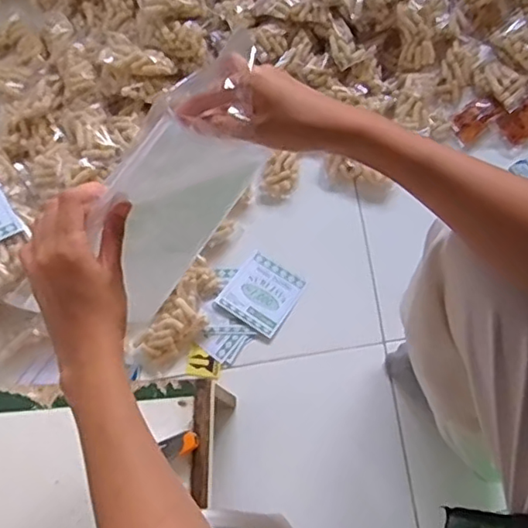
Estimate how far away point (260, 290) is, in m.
0.812
